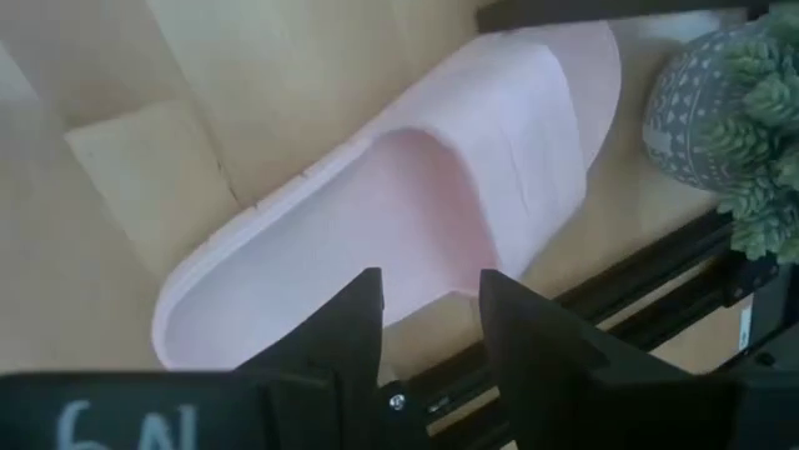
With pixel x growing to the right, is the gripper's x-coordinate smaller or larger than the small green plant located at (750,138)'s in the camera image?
Smaller
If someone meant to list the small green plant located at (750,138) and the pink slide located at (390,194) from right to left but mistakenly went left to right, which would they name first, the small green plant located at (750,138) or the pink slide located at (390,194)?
The pink slide
